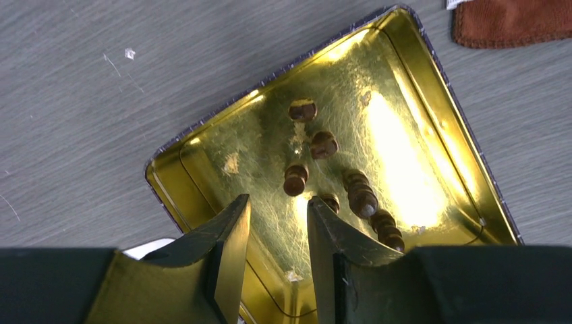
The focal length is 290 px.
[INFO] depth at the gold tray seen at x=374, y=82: 19 cm.
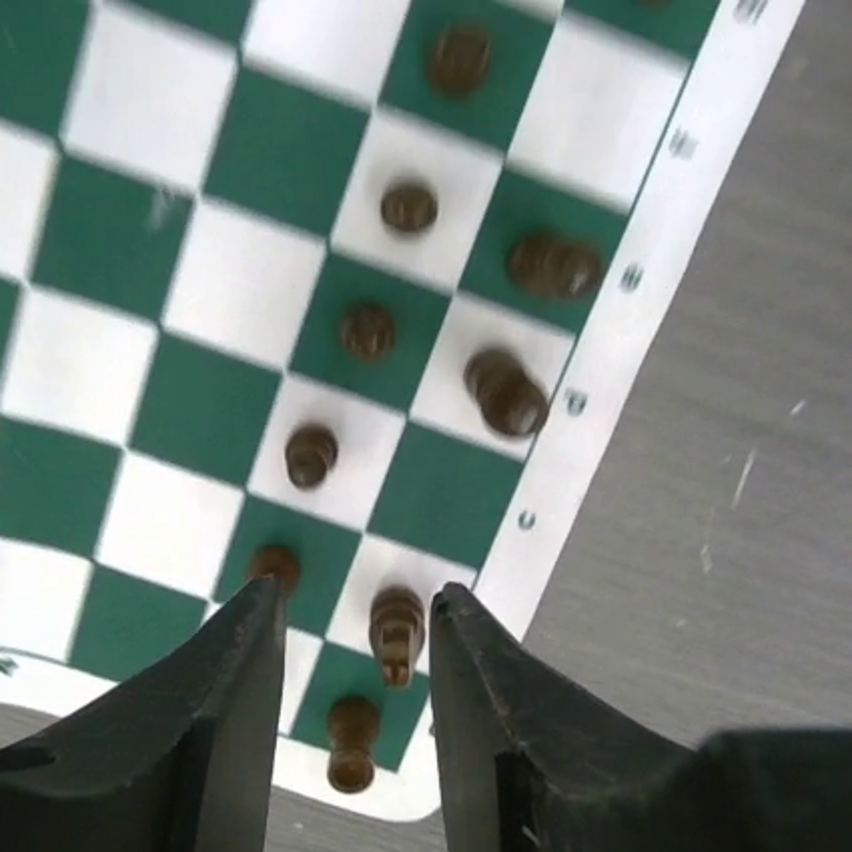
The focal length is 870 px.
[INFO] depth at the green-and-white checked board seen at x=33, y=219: 23 cm.
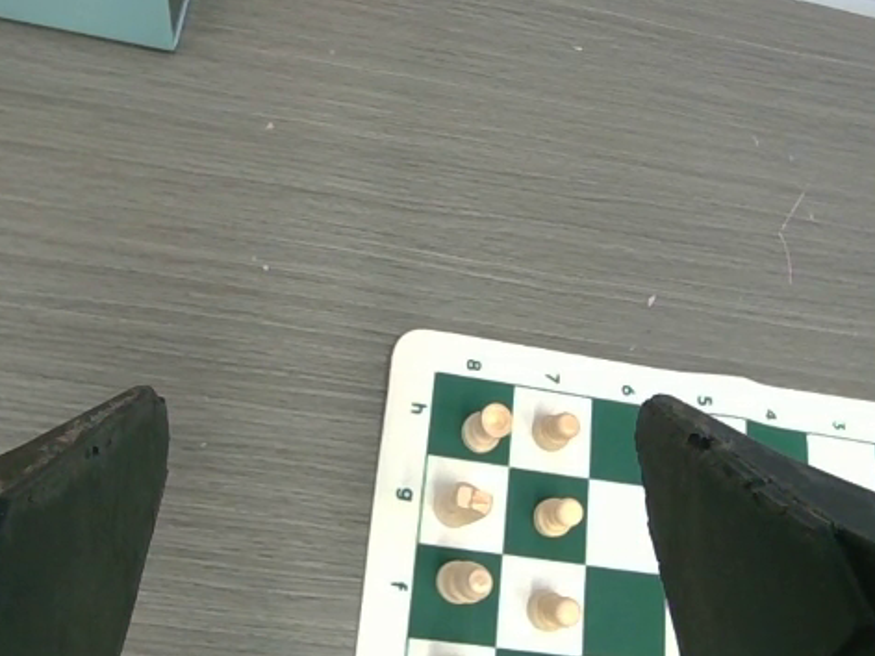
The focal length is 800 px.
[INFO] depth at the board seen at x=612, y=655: 33 cm.
